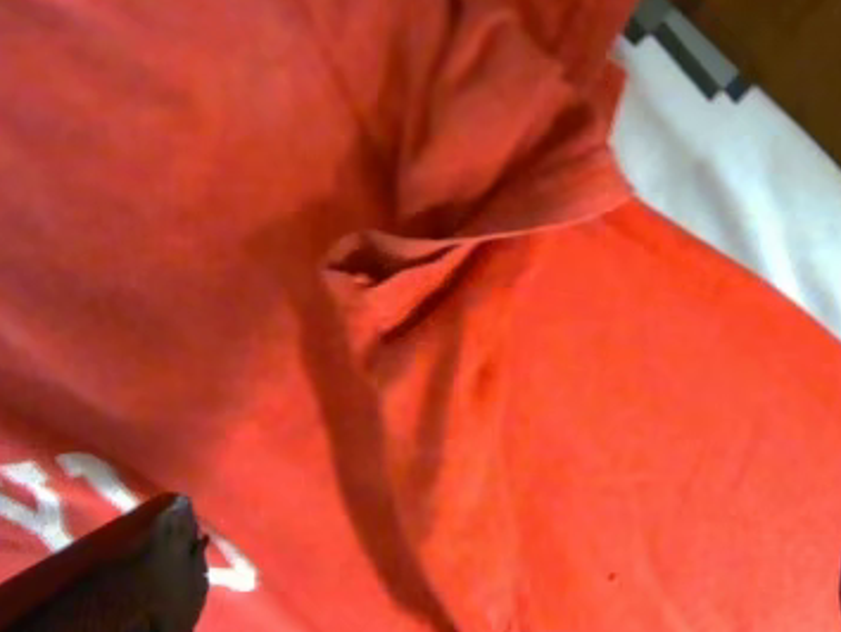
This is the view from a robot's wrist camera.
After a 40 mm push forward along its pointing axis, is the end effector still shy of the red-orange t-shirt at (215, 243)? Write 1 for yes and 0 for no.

1

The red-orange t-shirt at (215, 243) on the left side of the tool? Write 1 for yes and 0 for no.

1

